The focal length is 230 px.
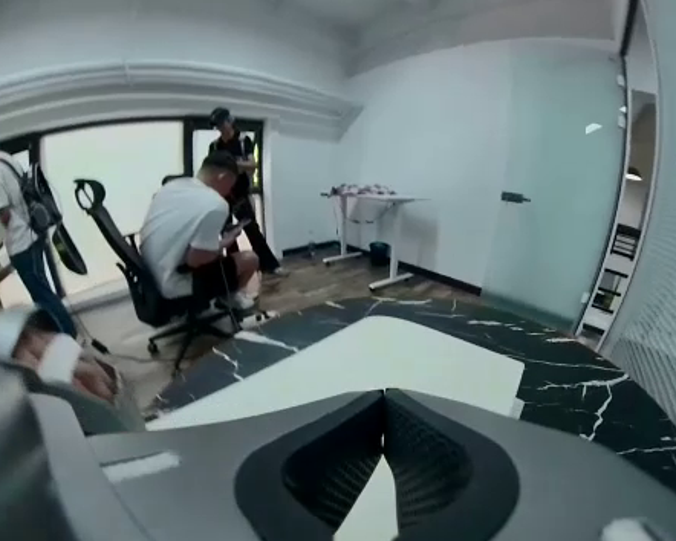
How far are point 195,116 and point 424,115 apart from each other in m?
2.376

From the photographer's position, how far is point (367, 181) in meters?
2.707

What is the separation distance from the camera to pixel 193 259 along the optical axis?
986 millimetres

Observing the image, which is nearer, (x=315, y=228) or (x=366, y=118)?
(x=366, y=118)

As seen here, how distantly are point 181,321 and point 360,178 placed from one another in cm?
240.9

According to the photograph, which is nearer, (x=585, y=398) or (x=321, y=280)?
(x=585, y=398)

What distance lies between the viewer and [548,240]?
1262 mm

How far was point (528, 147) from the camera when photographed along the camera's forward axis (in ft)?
4.025

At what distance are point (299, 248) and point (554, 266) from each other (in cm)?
288.8

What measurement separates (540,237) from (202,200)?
82.19 inches

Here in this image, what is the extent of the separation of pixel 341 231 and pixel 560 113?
2.467m

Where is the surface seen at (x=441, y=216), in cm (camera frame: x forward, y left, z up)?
(205.3, -97.9, 53.8)

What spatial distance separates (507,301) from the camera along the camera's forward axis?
1594 mm

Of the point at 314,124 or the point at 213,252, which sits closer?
the point at 213,252

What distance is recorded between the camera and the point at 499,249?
1.564m

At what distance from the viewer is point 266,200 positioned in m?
2.803

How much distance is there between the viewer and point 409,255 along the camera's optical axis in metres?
2.463

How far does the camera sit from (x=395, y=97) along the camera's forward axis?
2142 millimetres

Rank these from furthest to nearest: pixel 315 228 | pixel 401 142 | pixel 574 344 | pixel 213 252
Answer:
1. pixel 315 228
2. pixel 401 142
3. pixel 213 252
4. pixel 574 344

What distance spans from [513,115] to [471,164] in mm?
536

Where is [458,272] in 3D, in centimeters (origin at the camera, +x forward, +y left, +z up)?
(203.1, -115.0, -1.7)

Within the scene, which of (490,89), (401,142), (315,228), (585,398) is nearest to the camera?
(585,398)

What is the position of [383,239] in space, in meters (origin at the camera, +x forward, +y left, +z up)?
(2.763, -0.540, 0.386)
